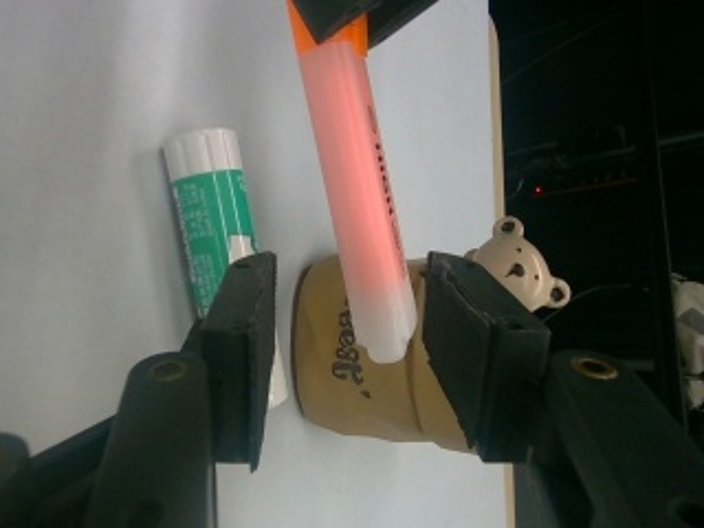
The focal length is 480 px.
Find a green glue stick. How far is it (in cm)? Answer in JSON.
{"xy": [203, 150], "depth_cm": 15.3}
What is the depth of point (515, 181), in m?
1.803
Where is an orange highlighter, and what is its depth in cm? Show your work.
Location: (333, 60)
Endpoints: (332, 37), (392, 362)
Apparent size = √((392 - 332)² + (362 - 37)²) = 330 px
Real size ≈ 8.1 cm
Distance from the camera = focal length × real size / apparent size = 480 × 8.1 / 330 = 11.8 cm
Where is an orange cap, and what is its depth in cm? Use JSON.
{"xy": [350, 34], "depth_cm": 11.0}
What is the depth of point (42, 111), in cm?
13.7
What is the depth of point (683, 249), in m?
1.425
